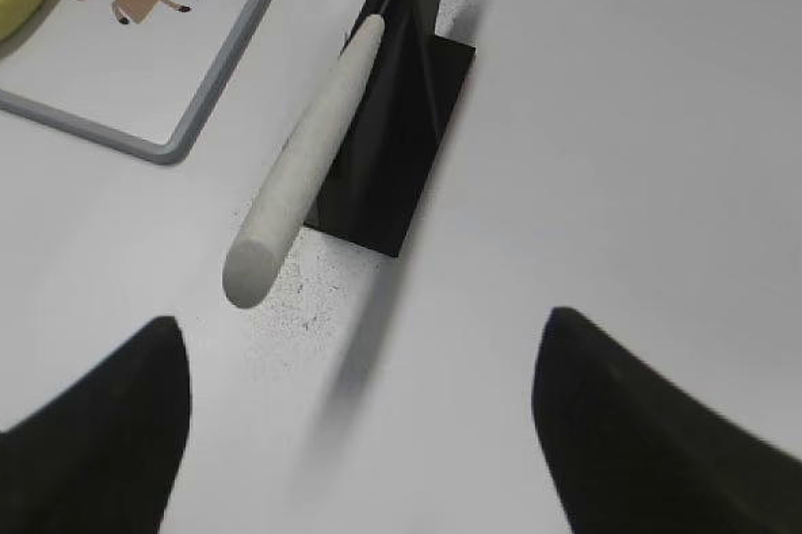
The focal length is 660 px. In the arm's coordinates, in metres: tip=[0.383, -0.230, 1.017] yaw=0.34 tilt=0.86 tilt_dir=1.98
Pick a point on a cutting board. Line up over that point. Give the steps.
Cutting board: pixel (123, 61)
Where the gripper would land: (393, 473)
Gap right in the picture ≈ -0.162 m
Gap up in the picture ≈ 0.244 m
Picture right, in the arm's axes = (cos(yaw), sin(yaw)) = (cos(0.34), sin(0.34)) = (0.943, 0.333)
Picture up, in the arm's axes = (-sin(yaw), cos(yaw)) = (-0.333, 0.943)
Move = gap right × picture right + gap up × picture up = -0.162 × (0.943, 0.333) + 0.244 × (-0.333, 0.943) = (-0.234, 0.176) m
Target = tip + move = (0.383, -0.230) + (-0.234, 0.176) = (0.149, -0.054) m
Length of the move = √((-0.234)² + 0.176²) = 0.293 m
Lined up already (within 0.02 m)? 0.293 ≥ 0.02, so no
